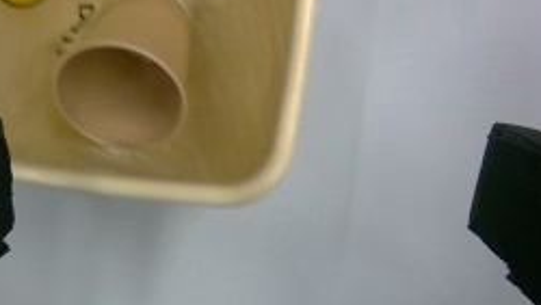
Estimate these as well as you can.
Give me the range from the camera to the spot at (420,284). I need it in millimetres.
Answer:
Depth: 351 mm.
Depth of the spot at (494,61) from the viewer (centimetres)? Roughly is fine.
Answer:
That's 34 cm.
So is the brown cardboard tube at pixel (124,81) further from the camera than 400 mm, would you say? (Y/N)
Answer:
N
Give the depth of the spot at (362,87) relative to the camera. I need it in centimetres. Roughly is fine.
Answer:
It's roughly 34 cm from the lens.
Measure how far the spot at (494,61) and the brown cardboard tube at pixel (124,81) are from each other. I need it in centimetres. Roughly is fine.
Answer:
The distance is about 25 cm.
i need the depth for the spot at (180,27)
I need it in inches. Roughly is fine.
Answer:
Maybe 11 in.
